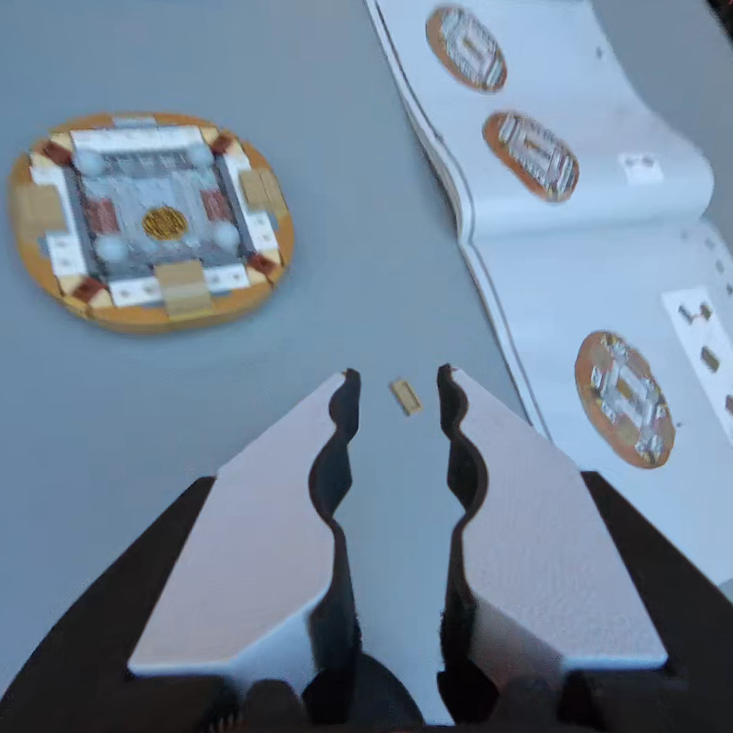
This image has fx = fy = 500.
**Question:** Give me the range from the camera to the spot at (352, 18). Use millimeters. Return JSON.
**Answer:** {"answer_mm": 319}

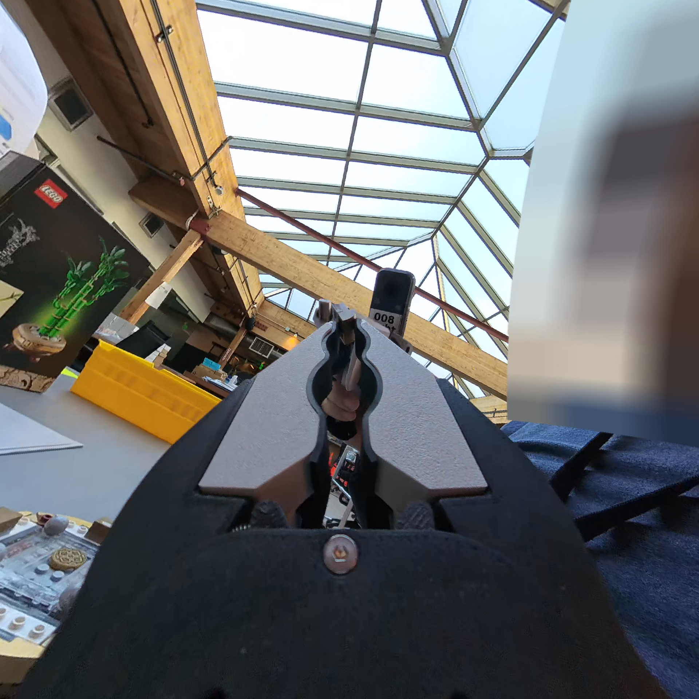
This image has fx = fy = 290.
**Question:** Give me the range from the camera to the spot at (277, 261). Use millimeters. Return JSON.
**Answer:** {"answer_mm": 4944}

